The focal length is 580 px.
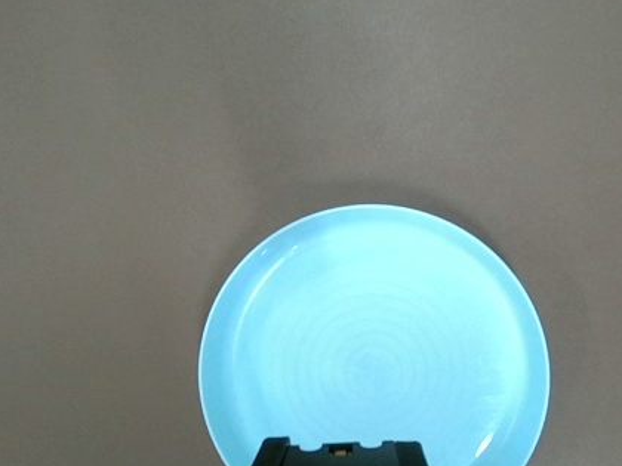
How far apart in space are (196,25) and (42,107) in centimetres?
9.7

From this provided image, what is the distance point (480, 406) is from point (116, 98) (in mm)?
261

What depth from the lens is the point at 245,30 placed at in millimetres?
320

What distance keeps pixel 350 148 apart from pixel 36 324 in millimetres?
206

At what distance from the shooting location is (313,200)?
31.7cm

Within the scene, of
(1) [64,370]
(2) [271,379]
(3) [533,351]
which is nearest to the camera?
(3) [533,351]

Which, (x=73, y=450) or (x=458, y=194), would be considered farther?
(x=73, y=450)

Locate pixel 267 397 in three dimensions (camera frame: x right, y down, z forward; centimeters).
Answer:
(-2.4, 9.2, 32.1)

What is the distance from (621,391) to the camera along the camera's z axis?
293 mm

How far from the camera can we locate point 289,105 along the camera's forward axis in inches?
12.51

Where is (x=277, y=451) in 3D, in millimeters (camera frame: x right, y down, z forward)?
(-9, 58, 150)

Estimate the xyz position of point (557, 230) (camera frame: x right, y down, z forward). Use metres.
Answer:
(0.132, -0.002, 0.296)

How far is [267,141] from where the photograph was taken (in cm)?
32.0

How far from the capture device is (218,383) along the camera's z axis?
1.039 ft

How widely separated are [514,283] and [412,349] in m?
0.07

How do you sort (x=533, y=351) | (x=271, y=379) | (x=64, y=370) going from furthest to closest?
(x=64, y=370)
(x=271, y=379)
(x=533, y=351)

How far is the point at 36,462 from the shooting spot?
0.35 m

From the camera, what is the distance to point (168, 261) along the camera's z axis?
33.1 centimetres

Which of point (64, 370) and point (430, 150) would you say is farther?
point (64, 370)

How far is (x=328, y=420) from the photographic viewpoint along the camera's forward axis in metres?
0.32

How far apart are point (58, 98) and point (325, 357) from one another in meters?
0.20

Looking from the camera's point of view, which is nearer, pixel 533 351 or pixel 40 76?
pixel 533 351

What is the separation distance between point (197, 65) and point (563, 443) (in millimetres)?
289
